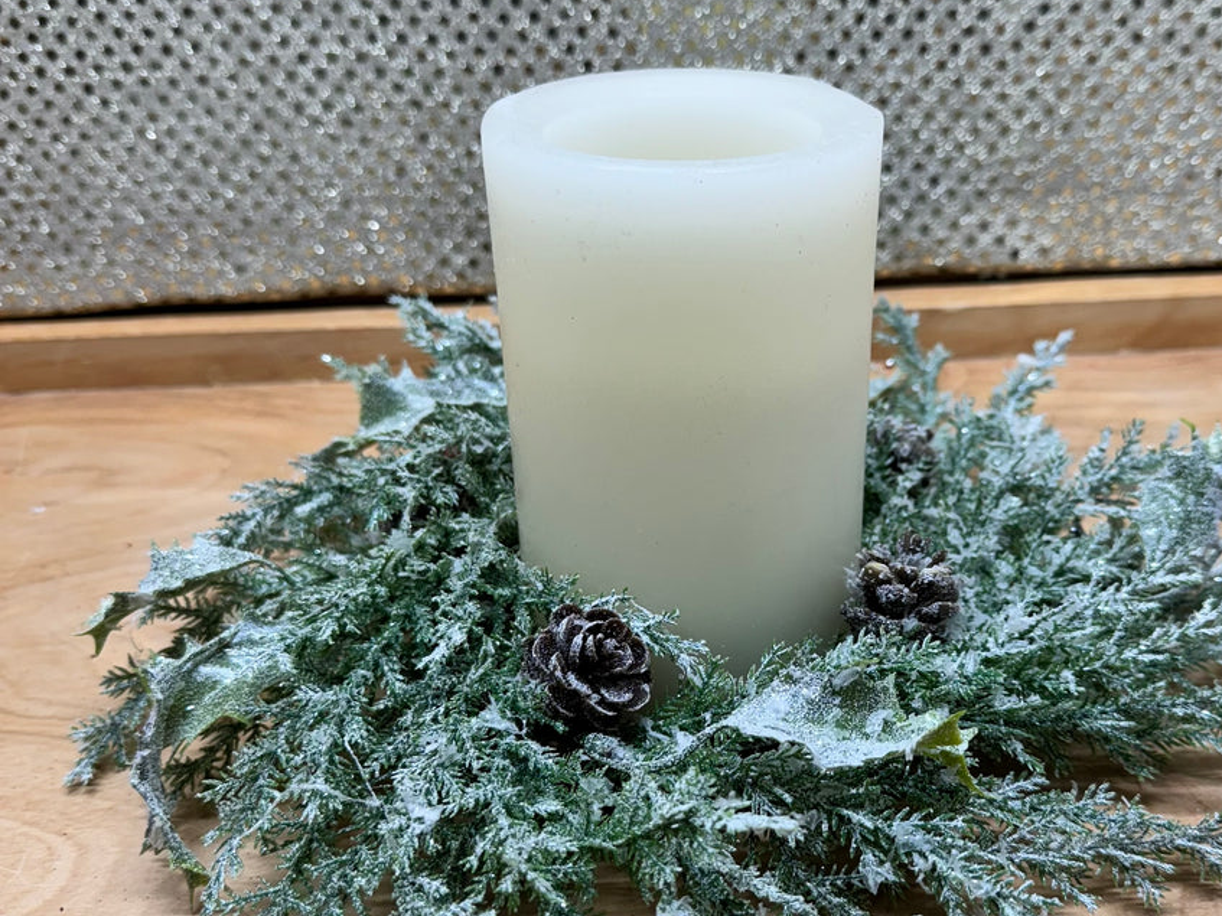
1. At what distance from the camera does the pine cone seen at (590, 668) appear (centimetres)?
Maybe 43.8 centimetres.
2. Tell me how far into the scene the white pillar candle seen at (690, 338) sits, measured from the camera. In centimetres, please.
43.2 centimetres from the camera.
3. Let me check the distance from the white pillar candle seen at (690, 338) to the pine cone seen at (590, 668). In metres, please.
~0.068 metres
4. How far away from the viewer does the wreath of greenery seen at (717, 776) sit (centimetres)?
Depth: 42.5 centimetres.
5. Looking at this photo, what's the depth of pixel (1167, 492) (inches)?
I'd estimate 19.4 inches.
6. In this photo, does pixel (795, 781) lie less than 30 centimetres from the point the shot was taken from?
nope
